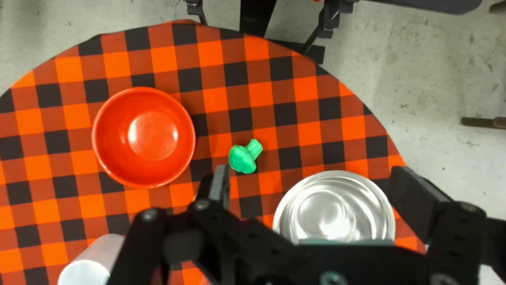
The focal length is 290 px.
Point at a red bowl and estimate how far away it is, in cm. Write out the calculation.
Position in the image: (112, 136)
Edge pixels: (123, 90), (163, 185)
Size in the image = √((163 - 123)² + (185 - 90)²) = 103 px
Physical size ≈ 16.1 cm
Distance = focal length · physical size / size in the image = 290 · 16.1 / 103 = 45.3 cm
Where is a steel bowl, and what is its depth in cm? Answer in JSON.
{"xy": [292, 202], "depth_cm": 47.6}
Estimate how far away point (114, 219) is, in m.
0.522
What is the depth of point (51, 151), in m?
0.506
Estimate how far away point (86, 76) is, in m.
0.498
